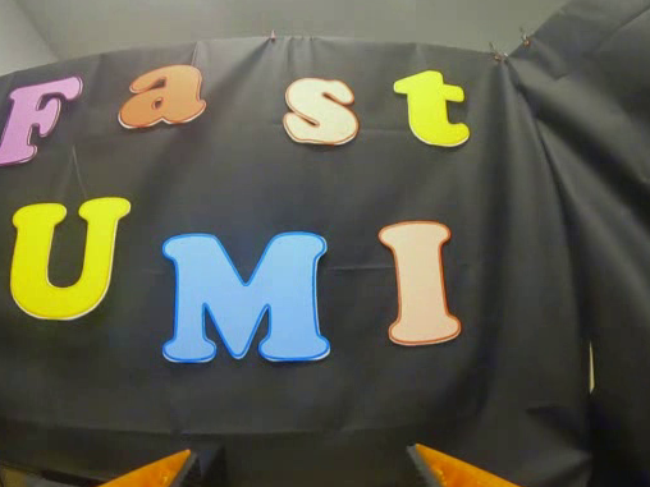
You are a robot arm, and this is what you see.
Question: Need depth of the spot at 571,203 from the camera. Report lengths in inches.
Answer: Depth: 35.2 inches.

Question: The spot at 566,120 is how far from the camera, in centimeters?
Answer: About 92.6 centimeters from the camera.

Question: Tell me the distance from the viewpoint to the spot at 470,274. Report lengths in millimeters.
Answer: I'd estimate 893 millimeters.

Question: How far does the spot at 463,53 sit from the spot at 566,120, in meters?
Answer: They're about 0.478 meters apart.

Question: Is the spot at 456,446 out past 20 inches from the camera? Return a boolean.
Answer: True

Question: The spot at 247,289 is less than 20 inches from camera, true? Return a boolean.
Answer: False

